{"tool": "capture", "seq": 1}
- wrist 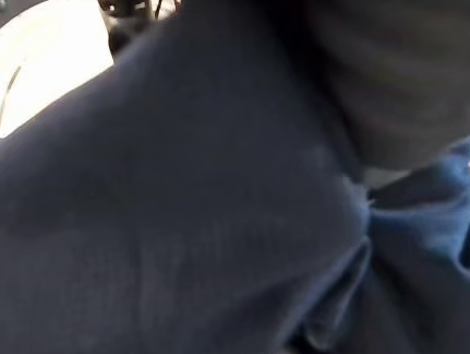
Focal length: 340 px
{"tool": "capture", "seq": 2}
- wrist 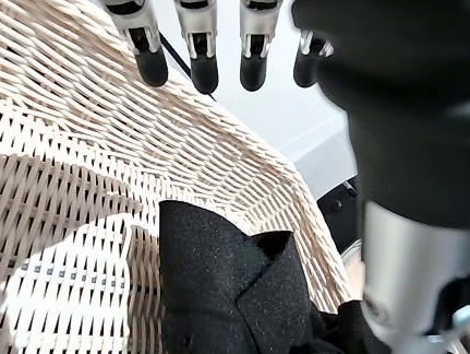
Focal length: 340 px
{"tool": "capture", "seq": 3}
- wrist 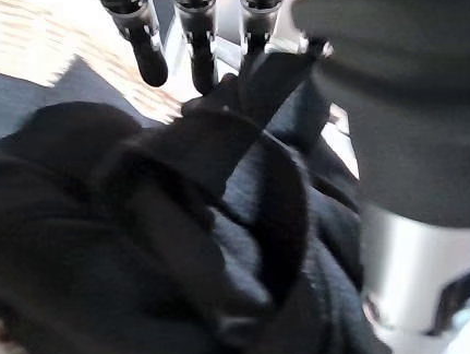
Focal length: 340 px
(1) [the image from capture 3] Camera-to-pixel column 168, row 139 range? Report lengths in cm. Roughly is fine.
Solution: Looks like 11 centimeters.
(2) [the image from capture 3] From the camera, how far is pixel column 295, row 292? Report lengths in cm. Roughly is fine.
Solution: Looks like 9 centimeters.
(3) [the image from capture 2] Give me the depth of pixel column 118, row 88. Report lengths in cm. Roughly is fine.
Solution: Roughly 20 centimeters.
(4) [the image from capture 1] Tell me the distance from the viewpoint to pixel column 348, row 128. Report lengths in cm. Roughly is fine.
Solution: That's 7 centimeters.
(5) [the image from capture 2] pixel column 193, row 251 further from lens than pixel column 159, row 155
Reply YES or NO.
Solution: NO
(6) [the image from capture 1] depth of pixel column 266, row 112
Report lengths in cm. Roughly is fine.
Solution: Pixel column 266, row 112 sits about 6 centimeters away.
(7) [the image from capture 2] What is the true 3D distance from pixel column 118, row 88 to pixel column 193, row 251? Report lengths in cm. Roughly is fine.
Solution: Just about 11 centimeters.
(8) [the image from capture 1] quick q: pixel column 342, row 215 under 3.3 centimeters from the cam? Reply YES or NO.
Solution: NO
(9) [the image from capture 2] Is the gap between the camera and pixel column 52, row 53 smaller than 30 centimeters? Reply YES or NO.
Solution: YES
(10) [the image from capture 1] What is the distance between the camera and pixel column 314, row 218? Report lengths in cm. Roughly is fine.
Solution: About 6 centimeters.
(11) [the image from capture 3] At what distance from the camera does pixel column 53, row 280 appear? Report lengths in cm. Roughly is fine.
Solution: Pixel column 53, row 280 sits about 8 centimeters away.
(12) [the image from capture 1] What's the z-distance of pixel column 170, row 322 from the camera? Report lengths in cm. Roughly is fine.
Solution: 6 centimeters.
